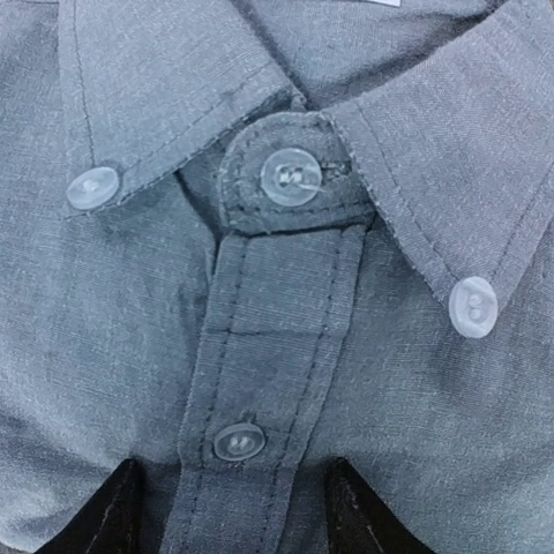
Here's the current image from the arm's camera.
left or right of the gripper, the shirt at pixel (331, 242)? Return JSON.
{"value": "right"}
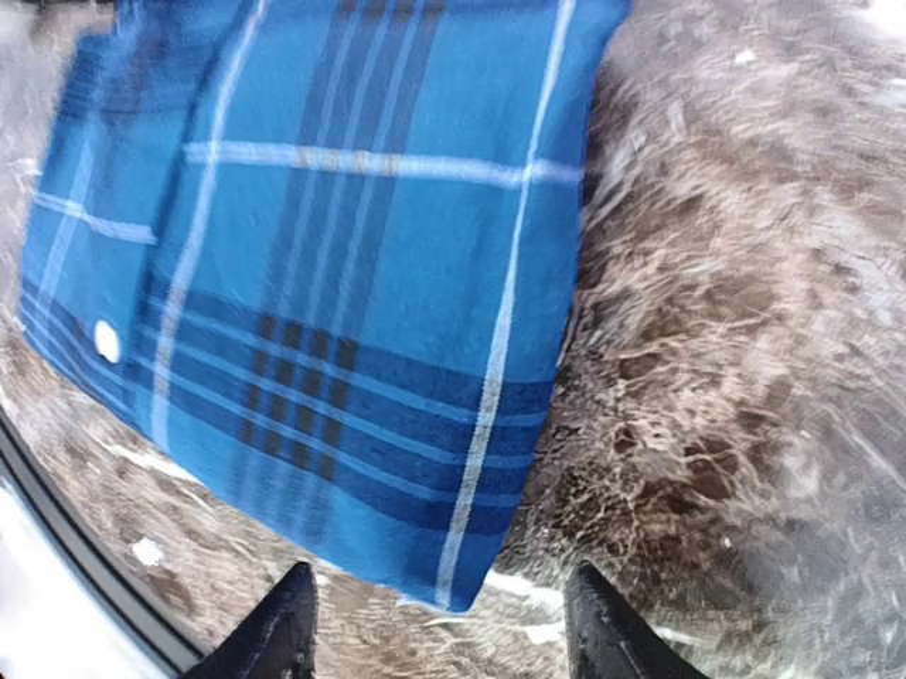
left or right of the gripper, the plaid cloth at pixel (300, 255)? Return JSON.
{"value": "left"}
